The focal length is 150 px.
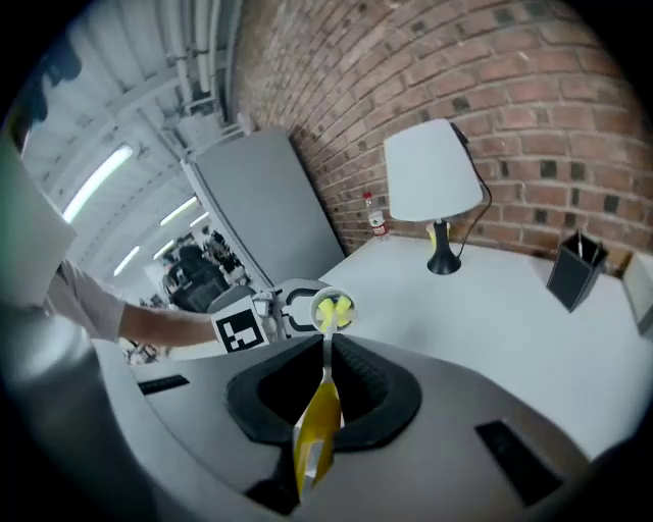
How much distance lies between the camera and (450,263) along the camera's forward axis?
353 millimetres

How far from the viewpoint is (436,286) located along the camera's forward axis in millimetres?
347

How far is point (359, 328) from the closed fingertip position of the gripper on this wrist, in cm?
29.3

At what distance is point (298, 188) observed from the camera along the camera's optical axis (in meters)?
0.803

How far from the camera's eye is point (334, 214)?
962 millimetres

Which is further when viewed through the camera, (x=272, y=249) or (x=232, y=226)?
(x=272, y=249)

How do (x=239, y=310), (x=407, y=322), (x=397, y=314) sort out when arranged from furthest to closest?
(x=397, y=314) > (x=407, y=322) > (x=239, y=310)

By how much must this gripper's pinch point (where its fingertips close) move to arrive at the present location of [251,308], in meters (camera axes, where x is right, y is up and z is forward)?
(-0.101, -0.016, 0.089)

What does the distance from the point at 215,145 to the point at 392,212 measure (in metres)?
1.516

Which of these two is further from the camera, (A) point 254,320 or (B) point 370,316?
(B) point 370,316

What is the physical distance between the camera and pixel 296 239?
2.789 ft

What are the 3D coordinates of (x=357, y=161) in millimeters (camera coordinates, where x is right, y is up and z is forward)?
(117, 401, 567)

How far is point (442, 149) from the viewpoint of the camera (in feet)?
0.637

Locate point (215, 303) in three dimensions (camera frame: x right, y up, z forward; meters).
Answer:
(-0.782, -0.306, 0.906)

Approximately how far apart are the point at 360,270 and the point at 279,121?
3.387ft

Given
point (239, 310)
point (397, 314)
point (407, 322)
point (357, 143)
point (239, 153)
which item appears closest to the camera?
point (239, 310)

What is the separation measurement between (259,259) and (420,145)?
0.790m

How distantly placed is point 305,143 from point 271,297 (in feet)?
2.827

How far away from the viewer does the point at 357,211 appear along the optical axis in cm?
76.6

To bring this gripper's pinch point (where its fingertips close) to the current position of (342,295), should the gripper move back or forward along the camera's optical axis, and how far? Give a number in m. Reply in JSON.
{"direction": "forward", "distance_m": 0.121}

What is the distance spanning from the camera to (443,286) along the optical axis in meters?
0.335

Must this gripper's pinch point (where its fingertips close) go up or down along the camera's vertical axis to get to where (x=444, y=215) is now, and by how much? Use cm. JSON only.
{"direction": "up", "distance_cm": 13.1}

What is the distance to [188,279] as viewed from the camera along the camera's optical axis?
92.5cm

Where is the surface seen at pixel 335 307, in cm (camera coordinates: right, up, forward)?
(0.8, -6.6, 20.4)

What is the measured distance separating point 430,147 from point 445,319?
0.334m

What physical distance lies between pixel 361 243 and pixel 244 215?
66.6 centimetres
